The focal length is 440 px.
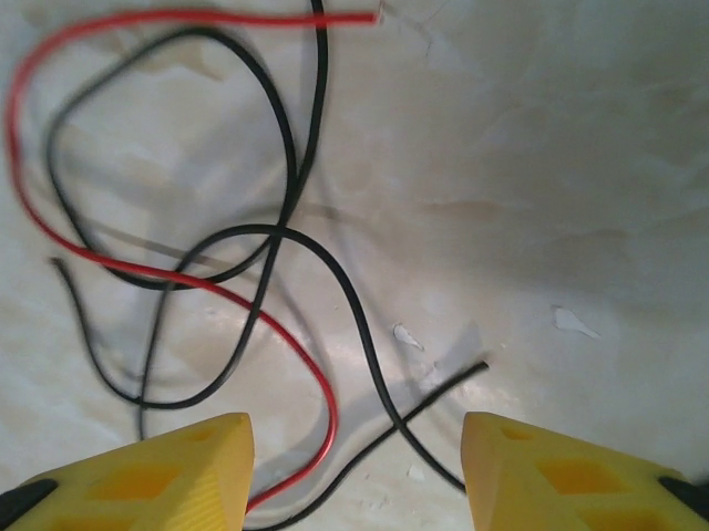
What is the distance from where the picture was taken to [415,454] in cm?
15.9

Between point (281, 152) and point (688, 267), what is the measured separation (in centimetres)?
12.7

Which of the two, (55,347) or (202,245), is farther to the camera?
(55,347)

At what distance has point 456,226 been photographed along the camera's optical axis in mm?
136

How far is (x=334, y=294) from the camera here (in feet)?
0.497

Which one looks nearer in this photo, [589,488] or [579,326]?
[589,488]

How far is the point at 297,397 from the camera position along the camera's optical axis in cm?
16.4

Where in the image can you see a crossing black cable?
[366,332]

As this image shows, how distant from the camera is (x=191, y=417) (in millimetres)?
179

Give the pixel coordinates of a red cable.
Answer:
(325, 381)

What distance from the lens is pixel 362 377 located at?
0.156 m

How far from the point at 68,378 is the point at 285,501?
0.359 ft

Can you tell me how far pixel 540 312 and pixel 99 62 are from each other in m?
0.172

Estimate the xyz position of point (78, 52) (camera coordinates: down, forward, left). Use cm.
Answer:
(-7.7, 15.2, 9.8)

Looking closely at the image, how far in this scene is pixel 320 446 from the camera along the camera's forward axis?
0.549 ft

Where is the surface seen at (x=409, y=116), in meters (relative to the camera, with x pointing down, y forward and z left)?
(-0.047, 0.132, -0.017)

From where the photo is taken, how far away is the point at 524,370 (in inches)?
5.59

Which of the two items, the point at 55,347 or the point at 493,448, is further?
the point at 55,347

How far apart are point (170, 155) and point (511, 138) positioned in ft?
0.375
